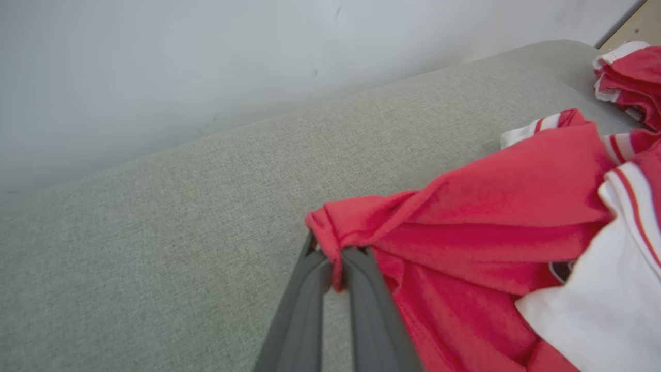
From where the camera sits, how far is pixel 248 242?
0.529ft

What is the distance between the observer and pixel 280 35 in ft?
1.007

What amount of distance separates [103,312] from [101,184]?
99mm

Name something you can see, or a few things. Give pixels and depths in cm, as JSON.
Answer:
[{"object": "garment", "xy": [465, 217], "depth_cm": 14.6}]

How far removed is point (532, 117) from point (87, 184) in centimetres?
41.0

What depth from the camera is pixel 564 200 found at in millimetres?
162

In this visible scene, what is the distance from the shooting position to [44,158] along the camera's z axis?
1.014 ft

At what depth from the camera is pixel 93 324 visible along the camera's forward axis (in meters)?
0.130

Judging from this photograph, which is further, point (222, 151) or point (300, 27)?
point (300, 27)

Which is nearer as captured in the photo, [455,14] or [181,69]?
[181,69]

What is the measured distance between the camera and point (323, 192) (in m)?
0.187

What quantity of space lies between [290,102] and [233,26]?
0.454 feet

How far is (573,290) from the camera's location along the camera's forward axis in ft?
0.469

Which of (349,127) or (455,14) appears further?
(455,14)

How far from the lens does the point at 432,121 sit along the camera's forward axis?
0.249 metres

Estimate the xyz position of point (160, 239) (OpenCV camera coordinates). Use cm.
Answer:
(-10.7, 3.8, 16.1)

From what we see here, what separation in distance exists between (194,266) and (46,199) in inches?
5.33

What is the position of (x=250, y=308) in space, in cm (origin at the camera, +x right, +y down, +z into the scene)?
(-4.3, 7.1, 14.0)
